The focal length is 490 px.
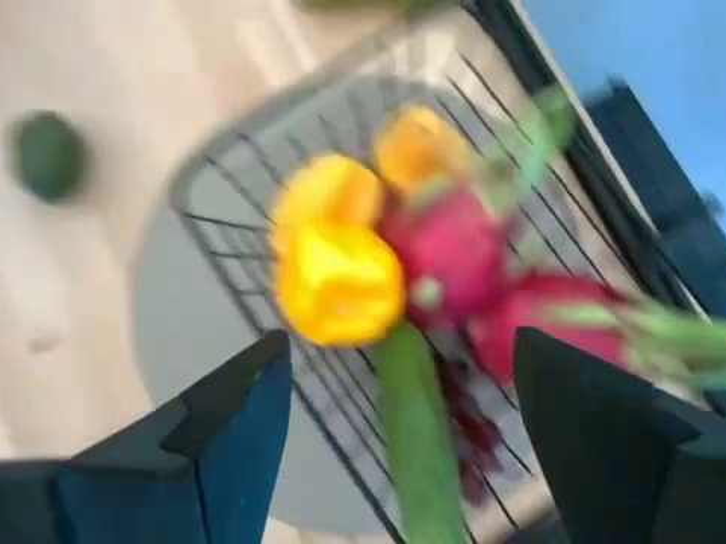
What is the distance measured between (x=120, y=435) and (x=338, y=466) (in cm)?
34.3

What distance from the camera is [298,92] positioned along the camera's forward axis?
42.0 cm

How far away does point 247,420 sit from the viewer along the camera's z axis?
0.228 feet

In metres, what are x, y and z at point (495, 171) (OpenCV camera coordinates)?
(0.079, -0.061, 0.295)

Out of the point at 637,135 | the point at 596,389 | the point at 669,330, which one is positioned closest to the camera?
the point at 596,389

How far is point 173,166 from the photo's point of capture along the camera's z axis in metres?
0.419

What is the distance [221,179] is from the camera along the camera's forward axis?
0.413 metres

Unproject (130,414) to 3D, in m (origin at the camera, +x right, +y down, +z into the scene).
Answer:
(-0.189, 0.116, 0.394)

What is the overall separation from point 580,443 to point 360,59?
0.405 meters

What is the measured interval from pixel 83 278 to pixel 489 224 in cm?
33.5

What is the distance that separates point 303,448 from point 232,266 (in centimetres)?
15.6

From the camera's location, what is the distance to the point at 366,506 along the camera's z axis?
1.224 feet

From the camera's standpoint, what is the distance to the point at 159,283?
0.405 meters

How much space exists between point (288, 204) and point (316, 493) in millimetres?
222

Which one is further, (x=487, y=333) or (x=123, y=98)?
(x=123, y=98)

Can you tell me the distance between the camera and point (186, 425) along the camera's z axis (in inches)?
2.48

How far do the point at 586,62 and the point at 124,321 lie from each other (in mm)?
443

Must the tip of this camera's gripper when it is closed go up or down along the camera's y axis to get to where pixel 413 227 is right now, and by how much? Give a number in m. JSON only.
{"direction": "up", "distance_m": 0.046}

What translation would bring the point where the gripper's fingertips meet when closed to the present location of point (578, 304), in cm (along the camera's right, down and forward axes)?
(11.5, 0.1, 17.3)

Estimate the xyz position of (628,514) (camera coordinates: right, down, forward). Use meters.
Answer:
(0.037, 0.034, 0.069)

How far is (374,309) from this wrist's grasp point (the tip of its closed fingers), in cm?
18.5

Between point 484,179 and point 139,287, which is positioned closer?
point 484,179

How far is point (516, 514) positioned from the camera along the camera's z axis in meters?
0.379

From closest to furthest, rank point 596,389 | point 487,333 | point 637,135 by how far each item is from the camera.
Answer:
1. point 596,389
2. point 487,333
3. point 637,135

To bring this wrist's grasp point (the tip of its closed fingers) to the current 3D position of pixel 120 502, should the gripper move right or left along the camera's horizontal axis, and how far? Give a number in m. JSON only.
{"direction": "left", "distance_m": 0.029}

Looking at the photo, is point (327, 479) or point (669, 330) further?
point (327, 479)

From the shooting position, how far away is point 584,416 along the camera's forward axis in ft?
0.259
